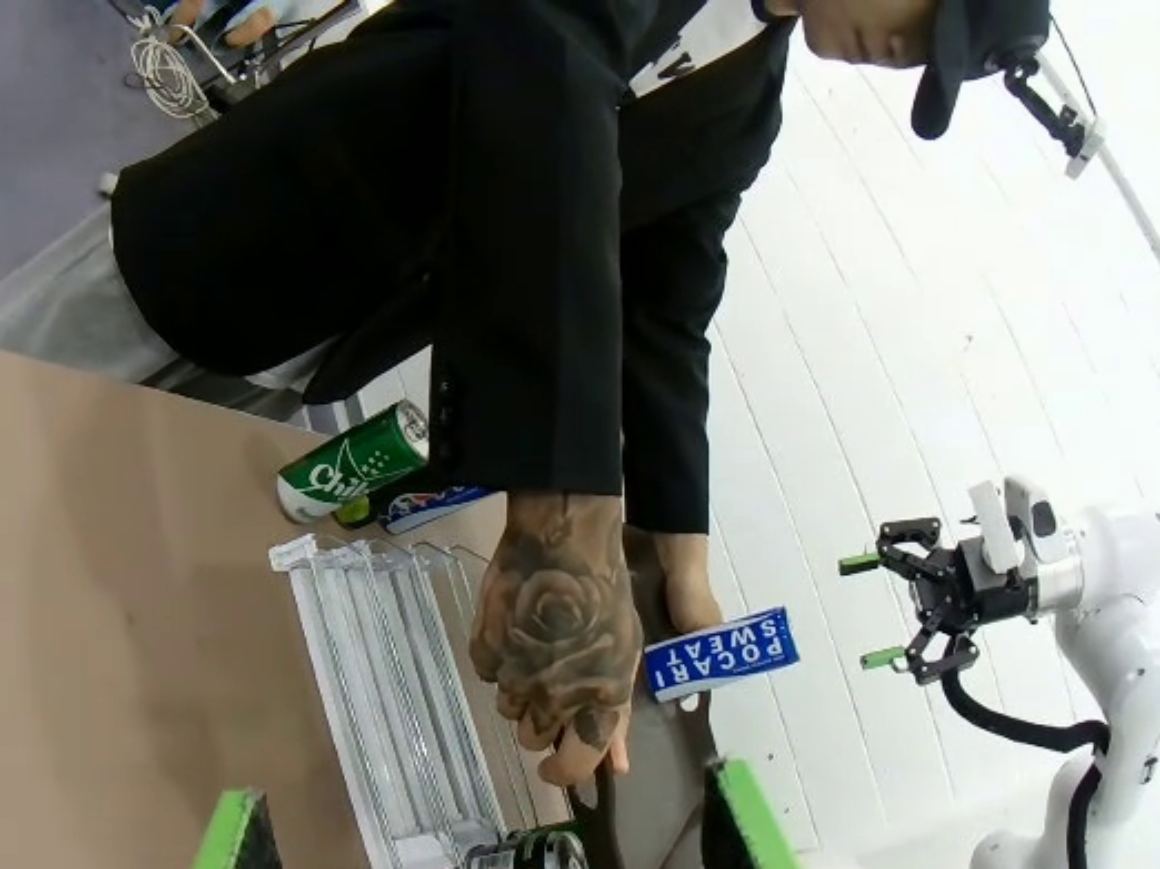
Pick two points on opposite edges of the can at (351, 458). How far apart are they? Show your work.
Physical size ≈ 4.7 cm
Opposite edges: (339, 437), (369, 491)
Size in the image = sqrt((369 - 339)^2 + (491 - 437)^2) = 62 px
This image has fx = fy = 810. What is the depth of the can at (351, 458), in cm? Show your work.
Depth = focal length * physical size / size in the image = 810 * 4.7 / 62 = 61.4 cm
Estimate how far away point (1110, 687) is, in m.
0.559
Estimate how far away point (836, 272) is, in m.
2.017
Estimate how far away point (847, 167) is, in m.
2.019
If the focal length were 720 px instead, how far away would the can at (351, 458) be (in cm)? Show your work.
Depth = focal length * physical size / size in the image = 720 * 4.7 / 62 = 54.6 cm
